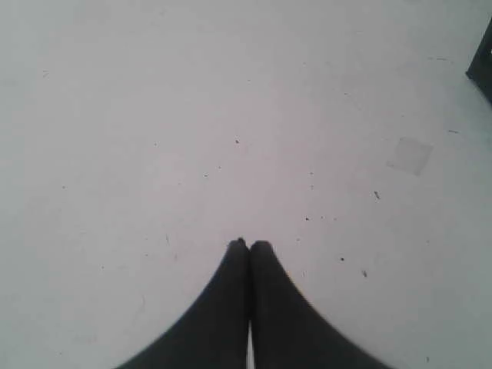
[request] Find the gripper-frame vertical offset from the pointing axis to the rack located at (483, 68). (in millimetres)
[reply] up by 28 millimetres
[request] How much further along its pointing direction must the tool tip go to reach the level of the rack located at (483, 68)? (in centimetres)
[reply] 30.9 centimetres
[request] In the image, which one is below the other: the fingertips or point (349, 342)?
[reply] point (349, 342)
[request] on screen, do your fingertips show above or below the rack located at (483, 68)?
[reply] below
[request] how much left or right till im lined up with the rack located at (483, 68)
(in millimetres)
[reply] right by 248 millimetres
